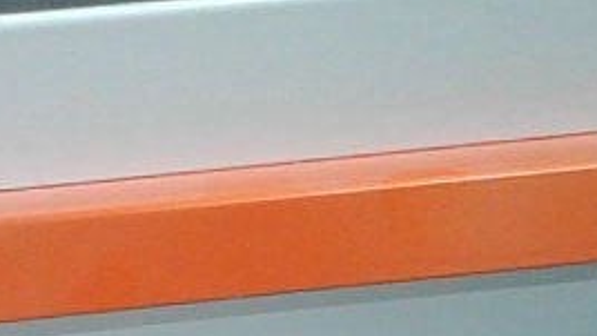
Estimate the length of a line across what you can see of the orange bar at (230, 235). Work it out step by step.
Physical size ~ 2.8 cm
Edge pixels: (224, 171), (237, 297)
Apparent size = sqrt((237 - 224)**2 + (297 - 171)**2) = 127 px
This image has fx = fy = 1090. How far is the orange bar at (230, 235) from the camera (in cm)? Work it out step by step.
Distance from the camera = focal length * physical size / apparent size = 1090 * 2.8 / 127 = 24.0 cm
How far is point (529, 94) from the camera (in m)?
0.237
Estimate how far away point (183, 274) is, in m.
0.220
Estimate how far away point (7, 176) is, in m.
0.235
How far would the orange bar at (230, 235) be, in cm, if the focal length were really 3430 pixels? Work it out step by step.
Distance from the camera = focal length * physical size / apparent size = 3430 * 2.8 / 127 = 75.6 cm
